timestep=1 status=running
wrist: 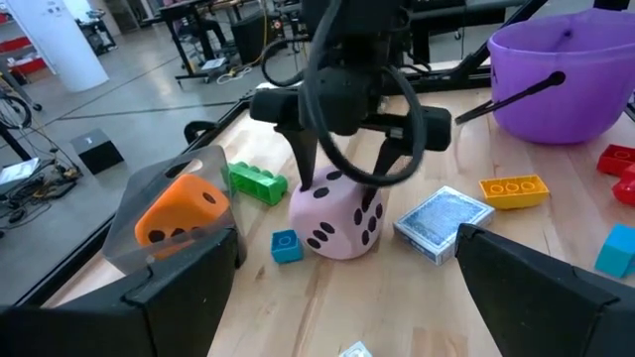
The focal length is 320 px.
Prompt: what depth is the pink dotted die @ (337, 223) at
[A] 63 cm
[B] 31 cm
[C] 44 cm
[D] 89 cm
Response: [B] 31 cm

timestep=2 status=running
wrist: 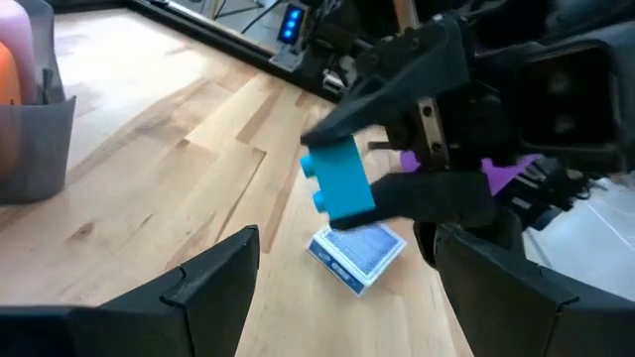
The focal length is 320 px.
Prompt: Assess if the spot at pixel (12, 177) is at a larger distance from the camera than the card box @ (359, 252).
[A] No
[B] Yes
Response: [A] No

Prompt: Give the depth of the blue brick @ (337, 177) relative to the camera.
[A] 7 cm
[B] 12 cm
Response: [B] 12 cm

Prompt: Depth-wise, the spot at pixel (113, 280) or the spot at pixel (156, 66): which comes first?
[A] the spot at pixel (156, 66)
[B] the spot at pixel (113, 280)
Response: [B] the spot at pixel (113, 280)

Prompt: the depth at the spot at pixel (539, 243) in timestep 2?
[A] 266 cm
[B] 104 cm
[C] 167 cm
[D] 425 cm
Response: [A] 266 cm

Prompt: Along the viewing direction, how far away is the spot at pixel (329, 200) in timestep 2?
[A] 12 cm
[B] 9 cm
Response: [A] 12 cm

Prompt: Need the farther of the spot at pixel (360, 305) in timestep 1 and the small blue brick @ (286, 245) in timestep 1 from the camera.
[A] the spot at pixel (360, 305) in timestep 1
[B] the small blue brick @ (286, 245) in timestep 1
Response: [B] the small blue brick @ (286, 245) in timestep 1

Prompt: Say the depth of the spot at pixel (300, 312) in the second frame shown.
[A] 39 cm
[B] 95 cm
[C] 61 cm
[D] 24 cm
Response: [D] 24 cm

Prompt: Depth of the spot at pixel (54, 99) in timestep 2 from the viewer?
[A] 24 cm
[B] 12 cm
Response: [A] 24 cm

